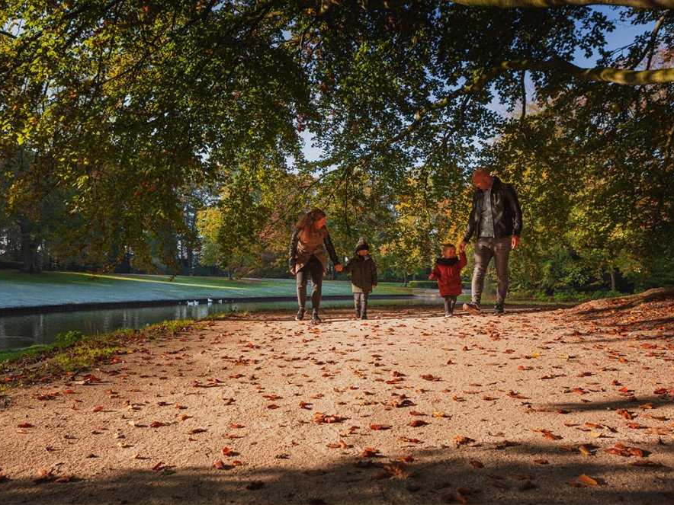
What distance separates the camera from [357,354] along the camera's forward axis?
257 inches

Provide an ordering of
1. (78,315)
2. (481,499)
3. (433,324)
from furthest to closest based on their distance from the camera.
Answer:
1. (78,315)
2. (433,324)
3. (481,499)

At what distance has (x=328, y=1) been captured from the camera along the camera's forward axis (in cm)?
1012

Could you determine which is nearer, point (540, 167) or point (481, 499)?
point (481, 499)

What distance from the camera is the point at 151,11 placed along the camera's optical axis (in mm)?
8565

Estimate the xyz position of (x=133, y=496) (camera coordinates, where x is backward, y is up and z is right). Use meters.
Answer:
(-2.75, -1.38, -1.15)

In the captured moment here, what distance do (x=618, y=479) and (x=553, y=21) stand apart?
11.5 meters

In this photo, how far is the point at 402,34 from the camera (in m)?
11.0

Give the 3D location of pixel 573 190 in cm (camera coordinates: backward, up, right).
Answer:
(-1341, 165, 632)

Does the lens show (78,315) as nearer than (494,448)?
No

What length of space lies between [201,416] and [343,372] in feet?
6.17

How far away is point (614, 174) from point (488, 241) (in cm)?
706

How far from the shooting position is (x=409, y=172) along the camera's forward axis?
13962 mm

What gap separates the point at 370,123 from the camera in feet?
42.8

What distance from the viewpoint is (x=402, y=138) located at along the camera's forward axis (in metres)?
13.2

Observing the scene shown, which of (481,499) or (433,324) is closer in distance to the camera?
(481,499)

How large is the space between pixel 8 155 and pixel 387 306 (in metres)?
12.3

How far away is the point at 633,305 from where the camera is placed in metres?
8.51

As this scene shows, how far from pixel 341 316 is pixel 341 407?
288 inches

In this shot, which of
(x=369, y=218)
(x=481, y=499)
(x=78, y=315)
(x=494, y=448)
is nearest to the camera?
(x=481, y=499)

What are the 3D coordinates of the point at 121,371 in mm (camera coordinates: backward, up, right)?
(-5993, -1464, -2654)

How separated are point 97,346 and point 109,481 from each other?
541 cm

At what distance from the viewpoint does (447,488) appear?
280 centimetres
